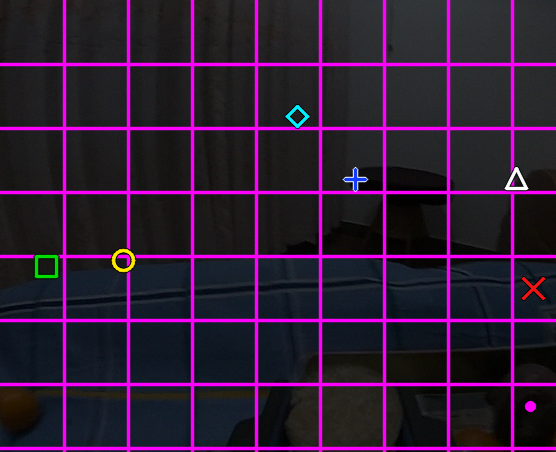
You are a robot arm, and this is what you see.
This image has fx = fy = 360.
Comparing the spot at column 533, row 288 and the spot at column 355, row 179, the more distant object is the spot at column 355, row 179.
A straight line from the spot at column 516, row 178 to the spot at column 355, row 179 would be 1136 mm long.
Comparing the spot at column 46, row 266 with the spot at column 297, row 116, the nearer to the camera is the spot at column 46, row 266.
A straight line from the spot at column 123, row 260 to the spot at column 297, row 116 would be 1238 mm long.
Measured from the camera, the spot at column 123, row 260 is 1126 mm away.
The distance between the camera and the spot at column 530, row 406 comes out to 130 mm.
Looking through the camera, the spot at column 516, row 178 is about 1956 mm away.
